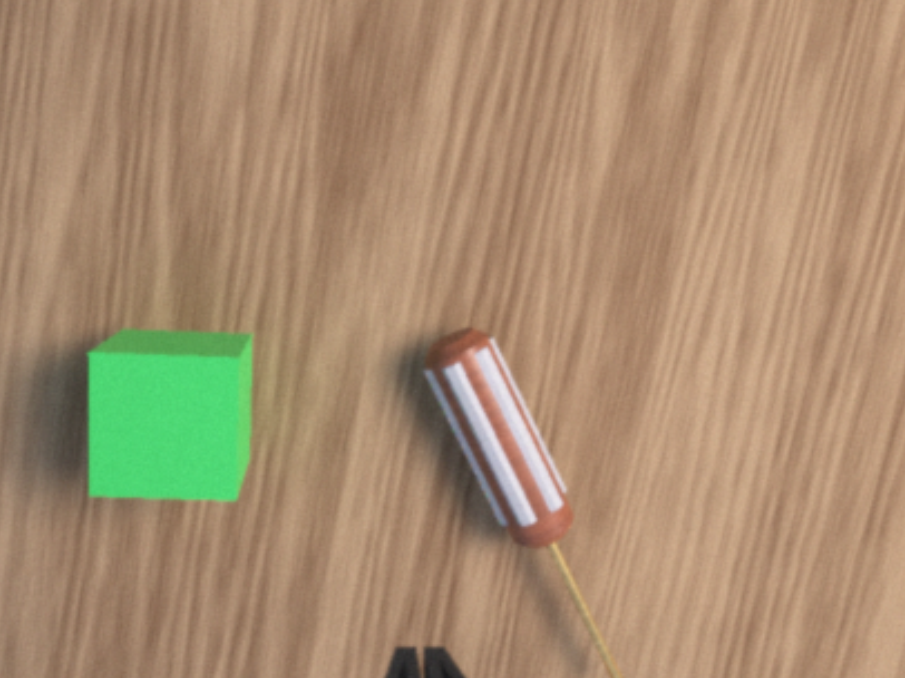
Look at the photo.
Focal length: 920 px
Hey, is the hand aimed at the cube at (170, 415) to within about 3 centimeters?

no

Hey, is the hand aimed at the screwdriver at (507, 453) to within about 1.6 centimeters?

no

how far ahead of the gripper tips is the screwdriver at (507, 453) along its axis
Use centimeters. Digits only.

12.9

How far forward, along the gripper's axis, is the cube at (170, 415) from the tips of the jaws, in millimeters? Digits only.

110

